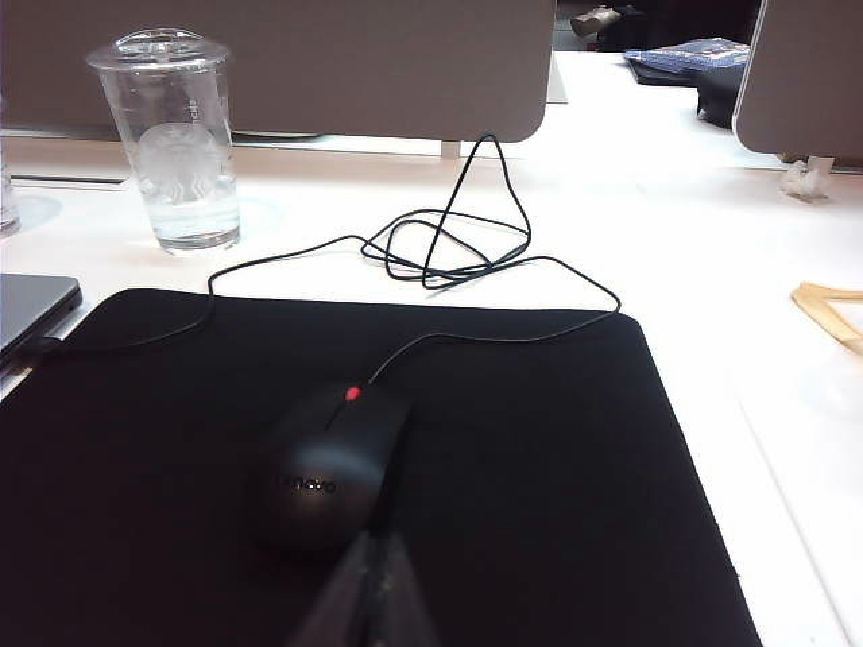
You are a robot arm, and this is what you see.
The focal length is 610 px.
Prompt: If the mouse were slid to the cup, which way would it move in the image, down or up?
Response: Up

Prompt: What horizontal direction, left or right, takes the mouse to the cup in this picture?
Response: Left

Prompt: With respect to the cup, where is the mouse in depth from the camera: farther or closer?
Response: Closer

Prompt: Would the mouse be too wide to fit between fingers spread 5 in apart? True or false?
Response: False

